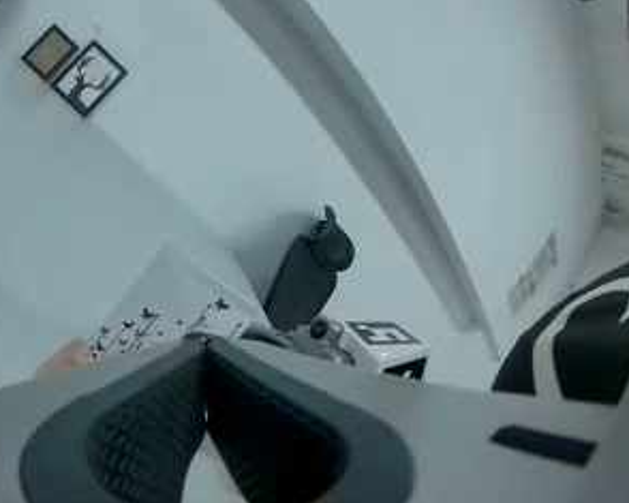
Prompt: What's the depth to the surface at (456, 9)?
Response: 99.3 centimeters

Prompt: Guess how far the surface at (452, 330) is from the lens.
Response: 208.1 centimeters

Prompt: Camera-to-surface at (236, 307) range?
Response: 21.3 centimeters

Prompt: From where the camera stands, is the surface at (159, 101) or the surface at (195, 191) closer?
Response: the surface at (159, 101)

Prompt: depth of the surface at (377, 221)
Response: 139.0 centimeters

